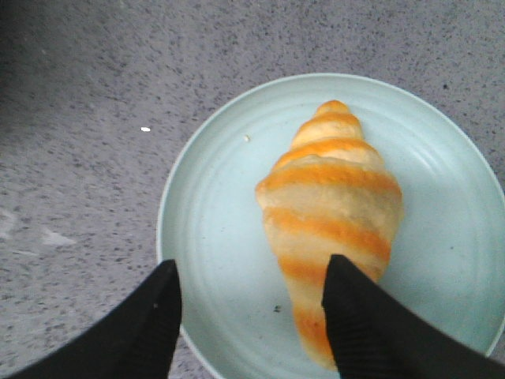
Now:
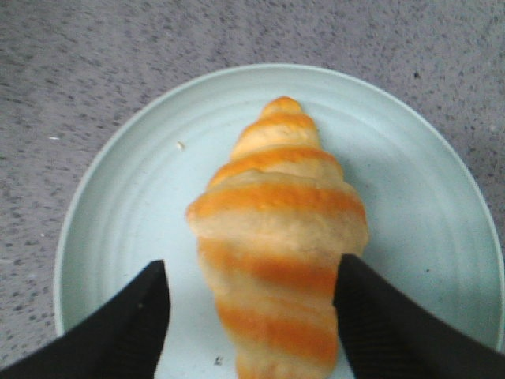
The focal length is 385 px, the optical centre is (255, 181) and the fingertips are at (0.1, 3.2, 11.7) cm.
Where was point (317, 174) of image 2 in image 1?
[364, 160]
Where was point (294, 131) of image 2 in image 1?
[344, 126]
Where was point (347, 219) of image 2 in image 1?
[388, 196]
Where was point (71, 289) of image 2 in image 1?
[166, 244]
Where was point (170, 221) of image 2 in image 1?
[238, 197]
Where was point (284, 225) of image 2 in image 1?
[339, 196]
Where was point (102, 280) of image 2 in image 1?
[187, 240]
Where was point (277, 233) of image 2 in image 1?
[333, 202]
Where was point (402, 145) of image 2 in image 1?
[432, 143]
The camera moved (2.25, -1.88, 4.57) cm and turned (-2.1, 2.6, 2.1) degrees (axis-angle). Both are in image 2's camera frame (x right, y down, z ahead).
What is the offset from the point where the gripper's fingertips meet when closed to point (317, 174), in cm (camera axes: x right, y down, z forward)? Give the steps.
In image 1: (364, 160)
Lens distortion: small
With the camera's turn undone = (364, 160) rotated by (2.1, -2.6, -2.1) degrees = (345, 143)
Disparity in y = 143 - 174 = -31 px
Pixels from centre = 143 - 181 = -38 px
Depth = (focal length * move down - pixels from centre * move ahead) / disparity = (385 * (-1.88) - (-38) * 4.57) / (-31) = (-723.8 - (-173.66)) / (-31) = -550.14 / (-31) = 17.7 cm
Right of the camera = (x - centre x) * depth / focal length = (317 - 255) * 17.7 / 385 = 2.9 cm
Down from the camera = (y - centre y) * depth / focal length = (174 - 181) * 17.7 / 385 = -0.3 cm
Offset = (right, down, depth) - fingertips = (2.9, -0.3, 17.7) - (0.1, 3.2, 11.7) = (2.8, -3.5, 6.0) cm
Between the fingers? no
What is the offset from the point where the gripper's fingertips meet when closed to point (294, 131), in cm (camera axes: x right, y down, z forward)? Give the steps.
In image 1: (344, 126)
Lens distortion: small
With the camera's turn undone = (344, 126) rotated by (2.1, -2.6, -2.1) degrees = (324, 109)
Disparity in x = 324 - 294 = 30 px
Pixels from centre = 324 - 255 = 69 px
Depth = (focal length * move right - pixels from centre * move ahead) / disparity = (385 * 2.25 - 69 * 4.57) / 30 = (866.25 - 315.33) / 30 = 550.92 / 30 = 18.4 cm
Right of the camera = (x - centre x) * depth / focal length = (294 - 255) * 18.4 / 385 = 1.9 cm
Down from the camera = (y - centre y) * depth / focal length = (131 - 181) * 18.4 / 385 = -2.4 cm
Offset = (right, down, depth) - fingertips = (1.9, -2.4, 18.4) - (0.1, 3.2, 11.7) = (1.8, -5.6, 6.7) cm
Between the fingers? no
